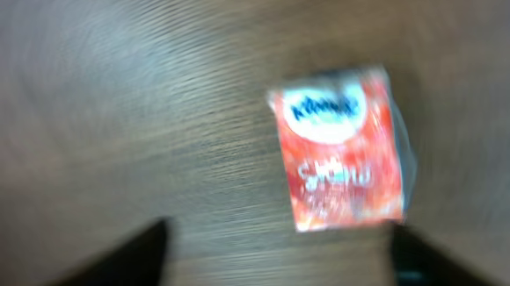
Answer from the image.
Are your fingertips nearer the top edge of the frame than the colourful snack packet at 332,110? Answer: No
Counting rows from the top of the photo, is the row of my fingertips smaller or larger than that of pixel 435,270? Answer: Smaller
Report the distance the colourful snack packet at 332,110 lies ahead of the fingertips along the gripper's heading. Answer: 0.041 m
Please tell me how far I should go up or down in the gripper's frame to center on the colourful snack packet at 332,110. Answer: 0.027 m up
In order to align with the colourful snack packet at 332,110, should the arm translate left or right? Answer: Right
